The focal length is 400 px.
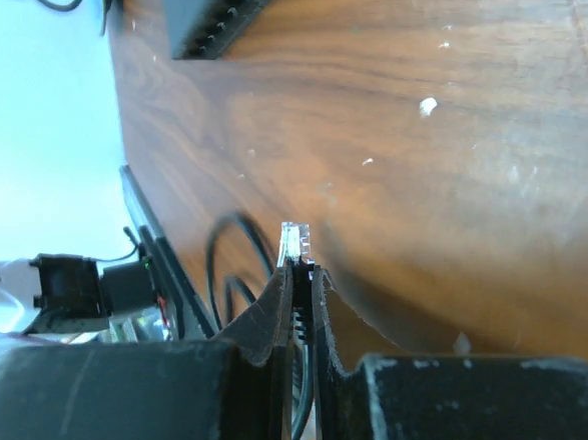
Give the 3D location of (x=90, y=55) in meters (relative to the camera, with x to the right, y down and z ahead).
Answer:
(-0.309, -0.251, 0.610)

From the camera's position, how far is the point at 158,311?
1.654 ft

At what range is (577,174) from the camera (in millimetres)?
72

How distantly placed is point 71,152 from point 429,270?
703 mm

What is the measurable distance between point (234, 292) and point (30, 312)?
262 mm

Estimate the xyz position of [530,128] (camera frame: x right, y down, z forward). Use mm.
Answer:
(48, -19, 79)

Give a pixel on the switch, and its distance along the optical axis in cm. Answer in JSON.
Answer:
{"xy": [214, 17], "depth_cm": 17.0}

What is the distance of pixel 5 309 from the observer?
390 millimetres

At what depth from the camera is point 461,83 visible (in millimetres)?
91

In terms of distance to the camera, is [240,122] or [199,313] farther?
[199,313]

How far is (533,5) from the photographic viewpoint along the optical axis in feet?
0.24

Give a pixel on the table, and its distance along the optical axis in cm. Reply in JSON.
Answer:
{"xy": [461, 132], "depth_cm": 9.3}

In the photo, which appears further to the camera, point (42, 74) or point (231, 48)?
point (42, 74)

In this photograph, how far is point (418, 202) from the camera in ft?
0.36

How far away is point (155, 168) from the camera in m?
0.46

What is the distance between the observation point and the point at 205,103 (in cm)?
25.4

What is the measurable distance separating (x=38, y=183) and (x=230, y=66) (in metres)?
0.60

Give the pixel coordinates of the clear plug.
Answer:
(292, 240)

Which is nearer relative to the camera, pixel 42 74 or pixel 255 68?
pixel 255 68

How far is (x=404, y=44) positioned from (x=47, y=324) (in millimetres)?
459
